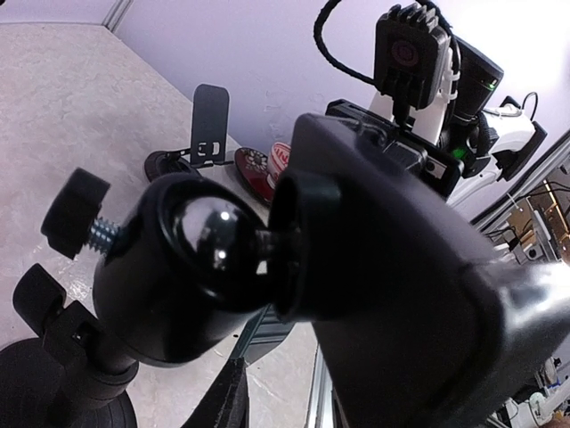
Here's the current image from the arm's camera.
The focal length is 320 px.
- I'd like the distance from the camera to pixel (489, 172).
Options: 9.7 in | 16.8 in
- 16.8 in
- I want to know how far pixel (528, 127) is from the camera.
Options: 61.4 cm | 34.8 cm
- 34.8 cm
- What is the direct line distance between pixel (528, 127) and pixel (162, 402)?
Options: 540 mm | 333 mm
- 540 mm
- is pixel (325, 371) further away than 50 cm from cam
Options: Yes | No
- No
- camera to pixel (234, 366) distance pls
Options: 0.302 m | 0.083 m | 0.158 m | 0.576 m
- 0.083 m
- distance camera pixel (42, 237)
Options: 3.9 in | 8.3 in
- 8.3 in
